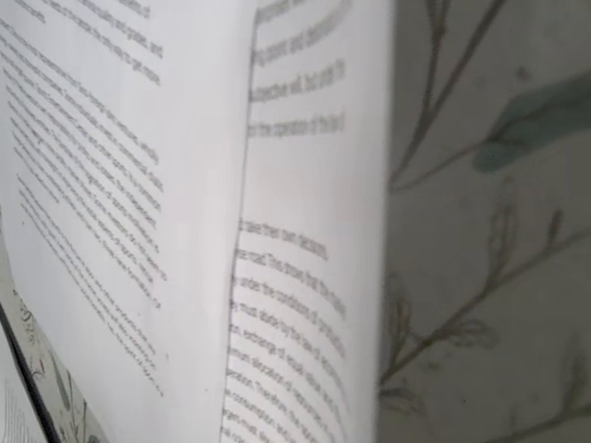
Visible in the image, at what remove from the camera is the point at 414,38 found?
3.37 inches

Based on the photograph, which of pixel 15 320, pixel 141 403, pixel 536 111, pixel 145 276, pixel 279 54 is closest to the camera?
pixel 536 111

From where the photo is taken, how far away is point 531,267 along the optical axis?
0.243 feet

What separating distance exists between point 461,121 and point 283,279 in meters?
0.05

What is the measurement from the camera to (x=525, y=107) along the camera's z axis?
73mm

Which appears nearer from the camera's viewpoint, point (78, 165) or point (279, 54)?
point (279, 54)

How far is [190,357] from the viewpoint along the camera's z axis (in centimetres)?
15.9

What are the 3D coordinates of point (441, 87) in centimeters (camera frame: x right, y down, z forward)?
(2.2, -1.8, 8.3)

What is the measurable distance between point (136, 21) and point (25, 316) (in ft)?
0.77

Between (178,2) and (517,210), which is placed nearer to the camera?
(517,210)

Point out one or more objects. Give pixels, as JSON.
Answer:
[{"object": "paper", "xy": [300, 341]}]

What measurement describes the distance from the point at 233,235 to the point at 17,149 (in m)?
0.17

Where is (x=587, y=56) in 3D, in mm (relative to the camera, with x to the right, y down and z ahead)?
(35, -18, 65)

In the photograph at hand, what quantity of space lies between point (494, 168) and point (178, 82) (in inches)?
3.28

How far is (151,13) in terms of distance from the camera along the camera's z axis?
142 millimetres

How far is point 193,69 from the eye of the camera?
0.429 ft

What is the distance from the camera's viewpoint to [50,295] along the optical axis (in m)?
0.27

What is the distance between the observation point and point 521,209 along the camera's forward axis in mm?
75
